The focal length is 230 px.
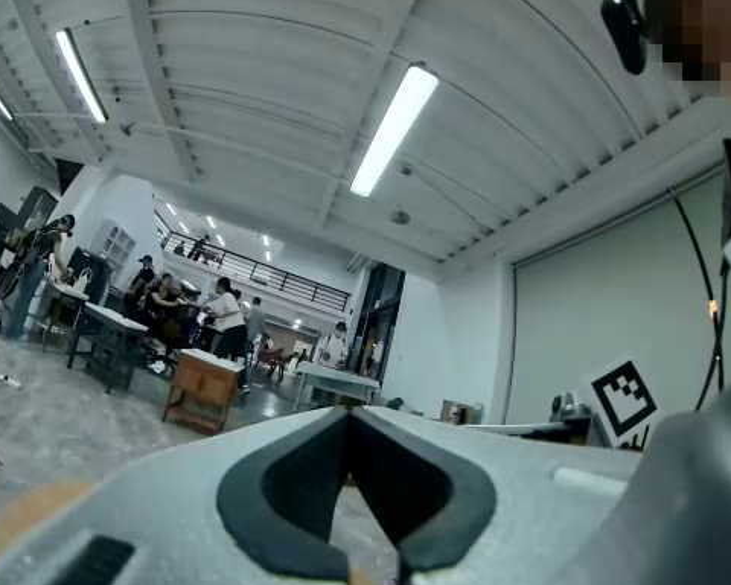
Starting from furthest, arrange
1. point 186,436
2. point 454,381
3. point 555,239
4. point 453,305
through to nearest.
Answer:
point 453,305
point 454,381
point 555,239
point 186,436

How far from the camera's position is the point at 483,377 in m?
2.100

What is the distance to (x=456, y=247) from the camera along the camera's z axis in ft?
9.741

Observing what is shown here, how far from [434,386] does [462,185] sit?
2321mm

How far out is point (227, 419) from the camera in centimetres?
211.4

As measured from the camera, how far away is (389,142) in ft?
4.626

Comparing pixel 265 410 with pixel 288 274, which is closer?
pixel 265 410

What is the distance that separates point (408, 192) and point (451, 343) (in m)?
1.855

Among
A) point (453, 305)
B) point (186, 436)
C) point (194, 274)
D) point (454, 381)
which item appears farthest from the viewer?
point (194, 274)

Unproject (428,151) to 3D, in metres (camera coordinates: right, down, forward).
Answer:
(0.551, -1.197, 1.750)

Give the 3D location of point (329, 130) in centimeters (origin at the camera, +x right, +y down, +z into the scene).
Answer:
(-29.2, -140.8, 172.2)

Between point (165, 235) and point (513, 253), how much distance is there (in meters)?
7.209

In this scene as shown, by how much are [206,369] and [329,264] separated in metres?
3.693

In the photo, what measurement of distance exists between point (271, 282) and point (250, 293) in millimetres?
572

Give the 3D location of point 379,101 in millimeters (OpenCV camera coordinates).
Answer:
(128, -1422, 1414)

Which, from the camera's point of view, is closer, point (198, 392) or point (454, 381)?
point (198, 392)

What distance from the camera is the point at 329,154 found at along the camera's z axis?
1.979 m

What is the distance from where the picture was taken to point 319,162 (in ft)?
6.880

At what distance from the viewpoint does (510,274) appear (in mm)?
2375

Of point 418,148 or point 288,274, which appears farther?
point 288,274

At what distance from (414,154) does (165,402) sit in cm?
360.6

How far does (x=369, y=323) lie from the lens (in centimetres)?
516.5

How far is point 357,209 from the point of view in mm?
2717
